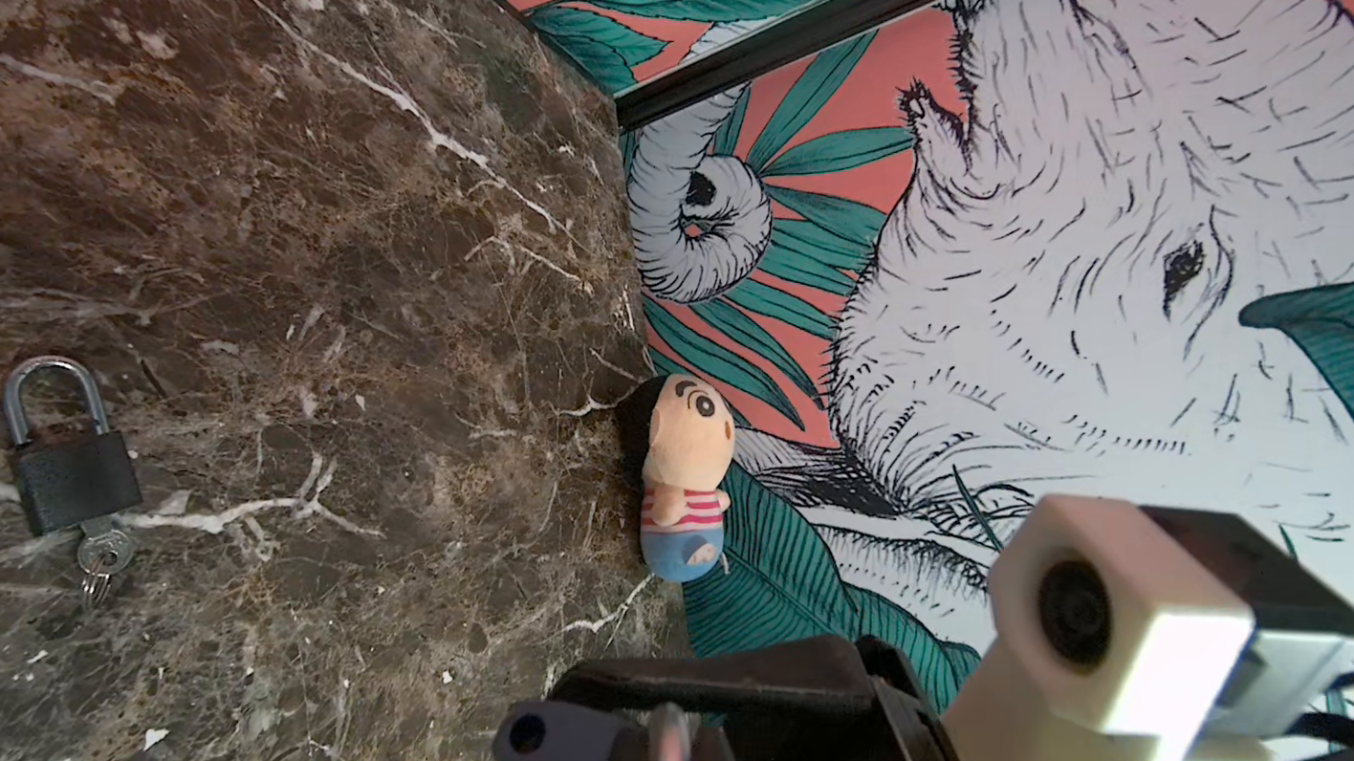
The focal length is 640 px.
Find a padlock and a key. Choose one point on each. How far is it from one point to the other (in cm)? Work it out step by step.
Padlock: at (74, 478), depth: about 23.3 cm
Key: at (105, 550), depth: about 24.2 cm
Difference across the image: about 2.7 cm
Depth difference = 24.2 - 23.3 = 0.9 cm
Straight-line distance = sqrt(difference across the image^2 + depth difference^2) = sqrt(2.7^2 + 0.9^2) = 2.8 cm
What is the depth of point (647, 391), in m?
0.59
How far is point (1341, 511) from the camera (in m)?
0.49
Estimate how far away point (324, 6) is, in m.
0.38
